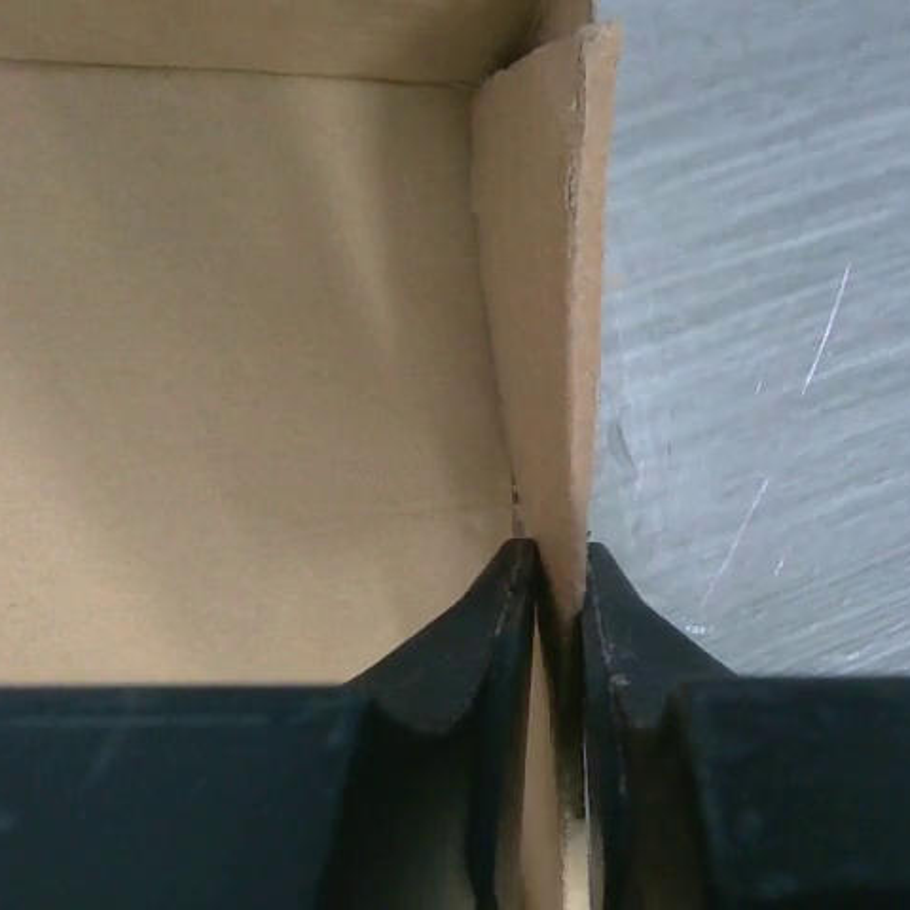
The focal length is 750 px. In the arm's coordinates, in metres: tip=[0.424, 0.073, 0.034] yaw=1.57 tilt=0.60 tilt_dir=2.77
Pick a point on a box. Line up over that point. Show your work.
Box: at (281, 302)
Where the gripper would land: (533, 523)
Gap right in the picture ~ -0.047 m
Gap up in the picture ~ 0.049 m
Picture right, in the arm's axes = (cos(yaw), sin(yaw)) = (cos(1.57), sin(1.57)) = (0.001, 1.000)
Picture up, in the arm's axes = (-sin(yaw), cos(yaw)) = (-1.000, 0.001)
Move = gap right * picture right + gap up * picture up = -0.047 * (0.001, 1.000) + 0.049 * (-1.000, 0.001) = (-0.049, -0.047) m
Target = tip + move = (0.424, 0.073) + (-0.049, -0.047) = (0.375, 0.026) m
Distance to move = sqrt((-0.049)**2 + (-0.047)**2) = 0.068 m
Already lined up (within 0.02 m)? 0.068 >= 0.02, so no
